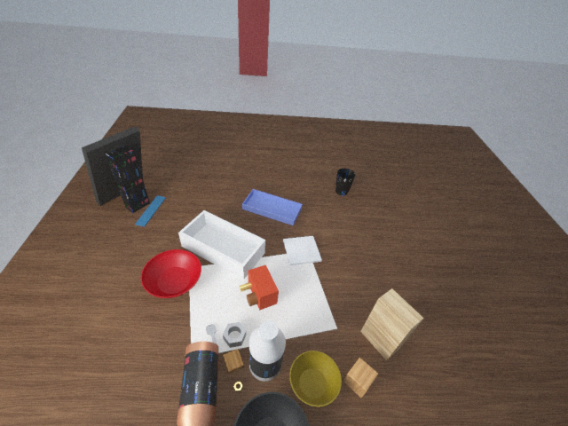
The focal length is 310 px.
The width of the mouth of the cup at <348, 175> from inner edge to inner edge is 0.052m.
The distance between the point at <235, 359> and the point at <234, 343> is 0.029m.
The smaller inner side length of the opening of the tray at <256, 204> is 0.068m.
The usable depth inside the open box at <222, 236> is 0.044m.
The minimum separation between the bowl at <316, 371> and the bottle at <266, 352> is 0.017m.
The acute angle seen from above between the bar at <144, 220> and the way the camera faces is 7 deg.
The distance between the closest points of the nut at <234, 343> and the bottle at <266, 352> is 0.026m.
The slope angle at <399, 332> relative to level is 90 deg.
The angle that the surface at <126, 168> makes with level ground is 90 deg.
